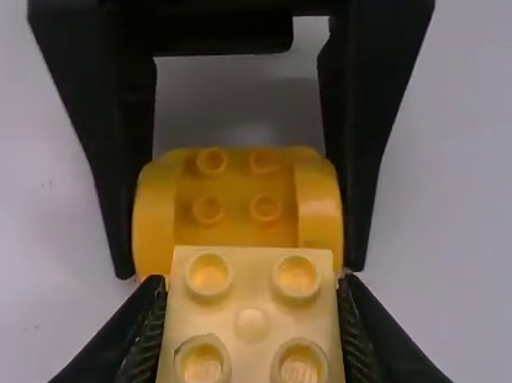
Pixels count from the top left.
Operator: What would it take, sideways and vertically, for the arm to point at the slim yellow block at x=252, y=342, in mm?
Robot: right by 1 mm, then down by 3 mm
